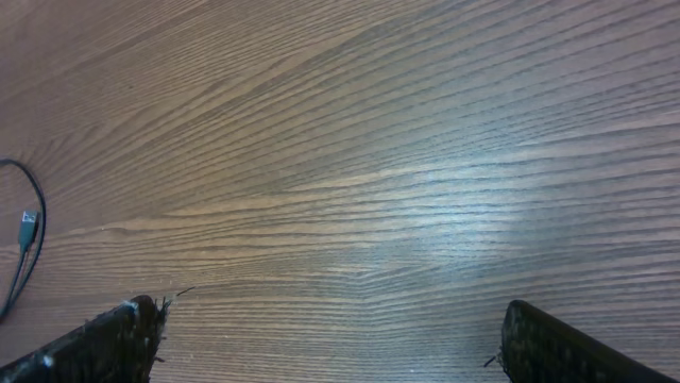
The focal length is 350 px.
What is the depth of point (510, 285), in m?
0.22
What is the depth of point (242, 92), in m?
0.32
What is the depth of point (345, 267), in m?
0.26
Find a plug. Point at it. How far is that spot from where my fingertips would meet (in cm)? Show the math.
Where the fingertips would meet: at (336, 316), depth ≈ 9.5 cm
Plug: at (29, 218), depth ≈ 41.6 cm
Ahead = object depth - fingertip depth = 41.6 - 9.5 = 32.1 cm
Right of the fingertips ≈ -37.5 cm
Down from the fingertips ≈ 0.0 cm
Straight-line distance = √(ahead² + right² + down²) = √(32.1² + (-37.5)² + 0.0²) = 49.4 cm
